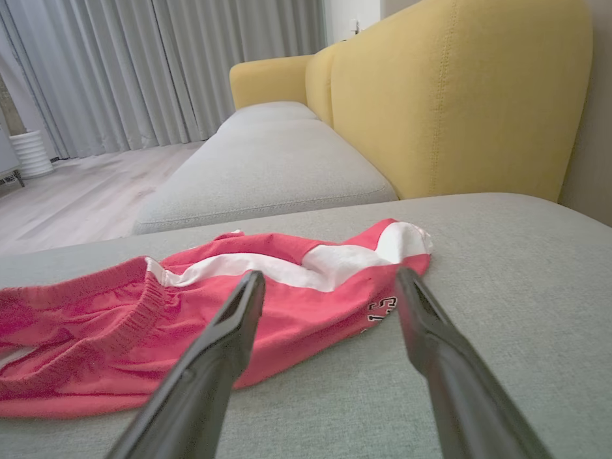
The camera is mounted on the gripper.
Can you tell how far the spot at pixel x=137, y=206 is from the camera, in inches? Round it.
72
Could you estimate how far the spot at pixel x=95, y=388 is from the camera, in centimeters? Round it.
20
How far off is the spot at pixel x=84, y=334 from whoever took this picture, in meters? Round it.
0.24
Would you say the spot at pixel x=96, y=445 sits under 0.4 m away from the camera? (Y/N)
Y.
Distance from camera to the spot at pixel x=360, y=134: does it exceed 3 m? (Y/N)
N.
